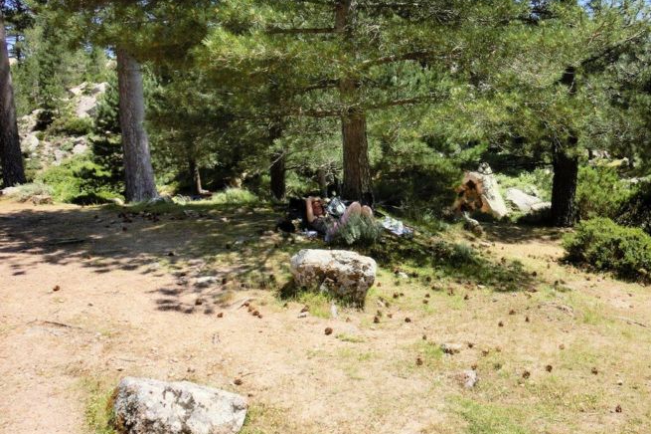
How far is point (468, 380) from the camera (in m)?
3.717
